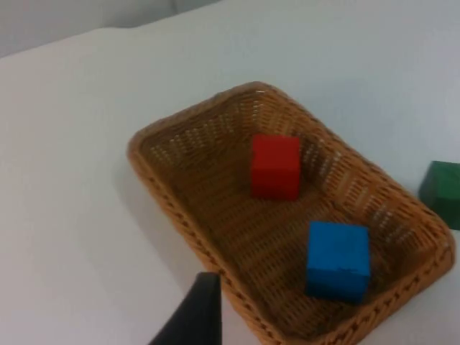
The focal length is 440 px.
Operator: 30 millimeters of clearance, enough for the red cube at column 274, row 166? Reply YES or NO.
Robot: NO
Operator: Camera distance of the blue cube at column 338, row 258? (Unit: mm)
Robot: About 374 millimeters
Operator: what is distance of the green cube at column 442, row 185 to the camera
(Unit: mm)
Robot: About 440 millimeters
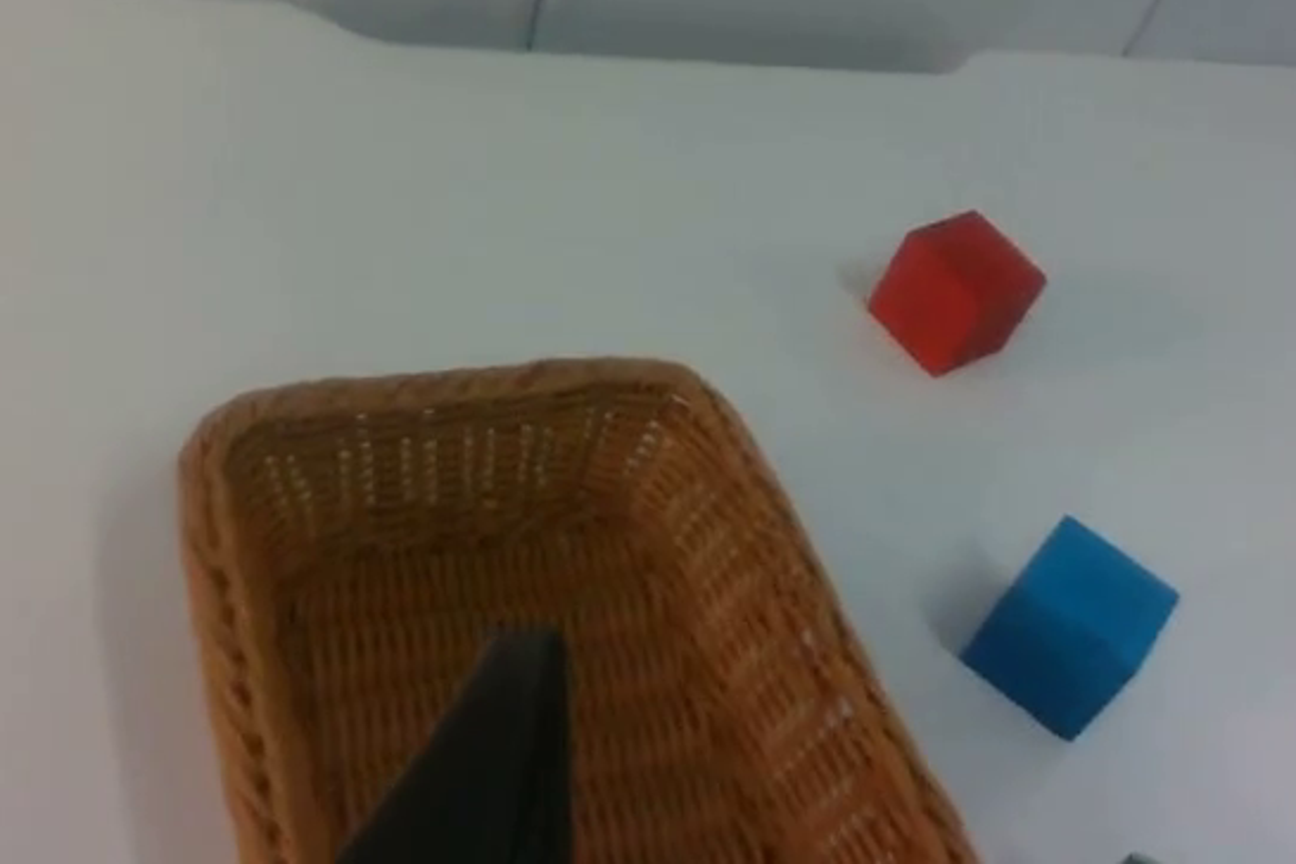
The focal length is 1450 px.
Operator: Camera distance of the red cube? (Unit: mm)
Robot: About 641 millimeters
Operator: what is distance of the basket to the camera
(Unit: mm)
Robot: About 437 millimeters
